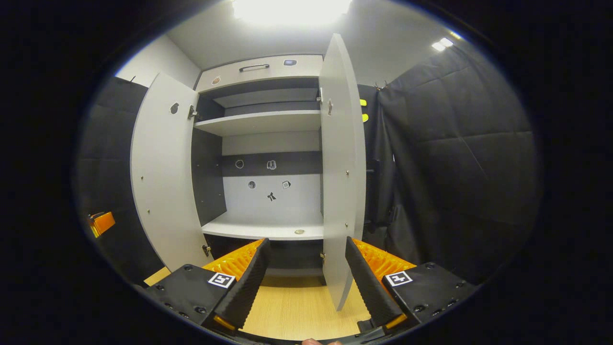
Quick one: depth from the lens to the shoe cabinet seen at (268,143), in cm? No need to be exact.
About 73 cm.
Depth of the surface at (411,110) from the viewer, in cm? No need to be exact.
Depth: 71 cm.
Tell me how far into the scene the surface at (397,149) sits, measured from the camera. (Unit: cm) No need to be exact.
Roughly 93 cm.
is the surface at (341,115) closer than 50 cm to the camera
Yes
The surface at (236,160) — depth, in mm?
Looks like 698 mm.
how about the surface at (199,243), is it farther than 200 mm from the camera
Yes
